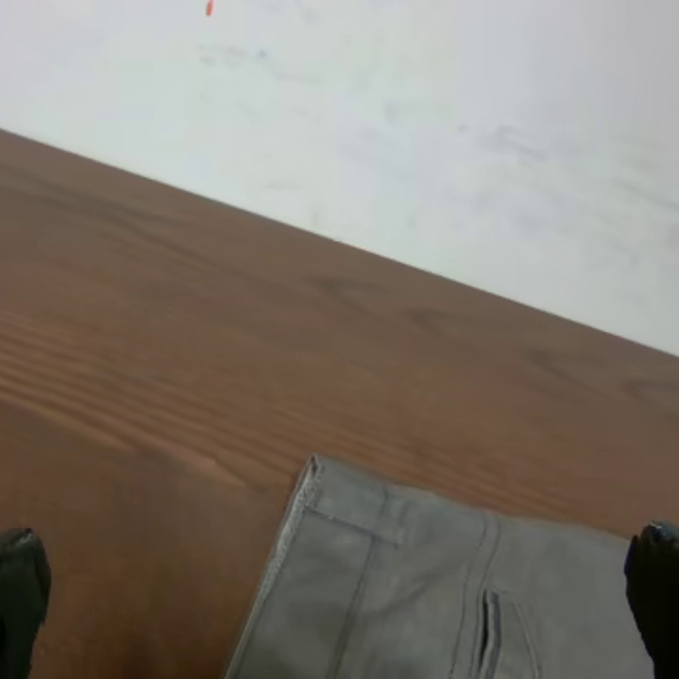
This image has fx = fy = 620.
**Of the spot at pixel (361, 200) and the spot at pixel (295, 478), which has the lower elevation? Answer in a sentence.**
It's the spot at pixel (295, 478).

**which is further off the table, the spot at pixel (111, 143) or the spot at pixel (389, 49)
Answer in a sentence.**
It's the spot at pixel (389, 49).

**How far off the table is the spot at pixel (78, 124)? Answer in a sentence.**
Its height is 2.9 cm.

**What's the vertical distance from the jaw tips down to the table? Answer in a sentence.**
The tips are 16.4 cm up.

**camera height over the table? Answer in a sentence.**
It's 24.2 cm up.

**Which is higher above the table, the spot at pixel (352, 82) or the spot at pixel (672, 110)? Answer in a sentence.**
The spot at pixel (672, 110) is higher.

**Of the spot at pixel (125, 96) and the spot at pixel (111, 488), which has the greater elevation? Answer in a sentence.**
The spot at pixel (125, 96) is higher.

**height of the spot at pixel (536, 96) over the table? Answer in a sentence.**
It's 18.2 cm up.

